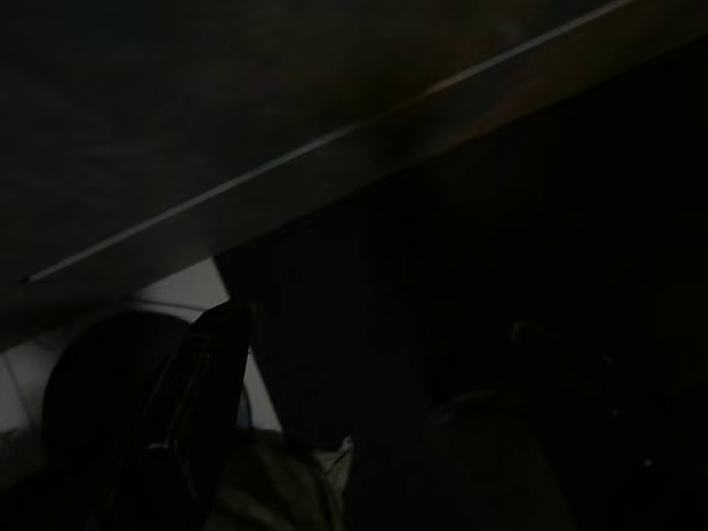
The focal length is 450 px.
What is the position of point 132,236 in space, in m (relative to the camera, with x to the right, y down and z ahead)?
(-0.184, -0.020, 0.368)

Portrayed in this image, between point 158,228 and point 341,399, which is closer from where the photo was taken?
point 158,228

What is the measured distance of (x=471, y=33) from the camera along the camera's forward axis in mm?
268

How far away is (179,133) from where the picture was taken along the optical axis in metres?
0.230

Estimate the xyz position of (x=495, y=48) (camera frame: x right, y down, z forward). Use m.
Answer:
(0.093, -0.143, 0.304)

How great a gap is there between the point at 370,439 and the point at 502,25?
21.48 inches

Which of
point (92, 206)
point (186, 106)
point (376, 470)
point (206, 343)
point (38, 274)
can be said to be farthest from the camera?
point (376, 470)

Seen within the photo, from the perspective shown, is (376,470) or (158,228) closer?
(158,228)

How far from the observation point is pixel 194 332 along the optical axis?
0.090 metres

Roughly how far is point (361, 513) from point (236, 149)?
1.870 feet

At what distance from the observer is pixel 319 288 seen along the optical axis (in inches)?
25.42

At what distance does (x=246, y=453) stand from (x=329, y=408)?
0.414ft

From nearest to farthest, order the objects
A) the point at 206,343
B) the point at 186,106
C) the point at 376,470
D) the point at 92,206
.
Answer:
1. the point at 206,343
2. the point at 186,106
3. the point at 92,206
4. the point at 376,470

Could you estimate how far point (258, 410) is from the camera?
0.656 m

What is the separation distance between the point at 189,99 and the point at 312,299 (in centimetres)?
46.2

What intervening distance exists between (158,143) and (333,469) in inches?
21.47

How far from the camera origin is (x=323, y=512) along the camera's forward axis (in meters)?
0.607

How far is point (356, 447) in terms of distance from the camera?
0.642m

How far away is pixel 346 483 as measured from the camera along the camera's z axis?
2.113 feet

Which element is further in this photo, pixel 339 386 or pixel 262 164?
pixel 339 386

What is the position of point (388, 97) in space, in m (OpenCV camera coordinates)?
(0.022, -0.113, 0.313)

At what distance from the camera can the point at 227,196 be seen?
1.231ft

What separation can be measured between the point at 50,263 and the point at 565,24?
0.420 meters
